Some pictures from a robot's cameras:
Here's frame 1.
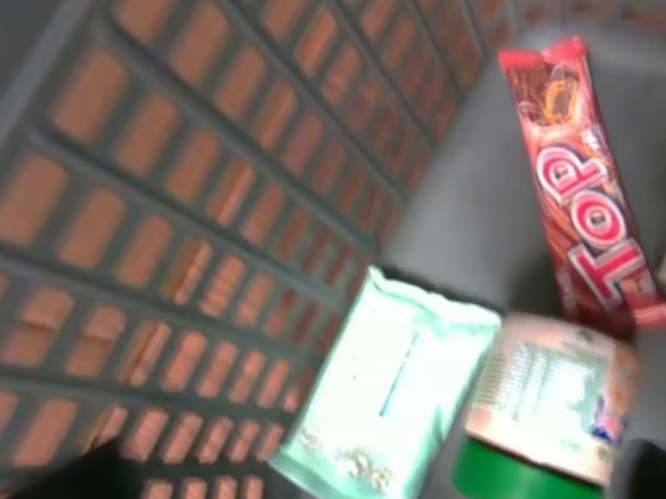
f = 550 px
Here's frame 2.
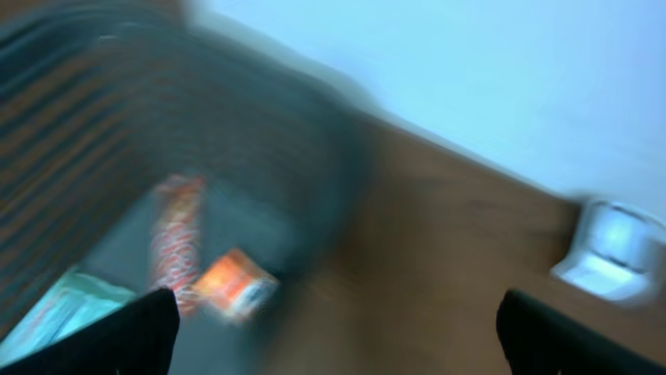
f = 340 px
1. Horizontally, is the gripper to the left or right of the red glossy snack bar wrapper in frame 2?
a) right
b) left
a
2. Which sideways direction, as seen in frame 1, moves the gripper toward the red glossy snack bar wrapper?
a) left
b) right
b
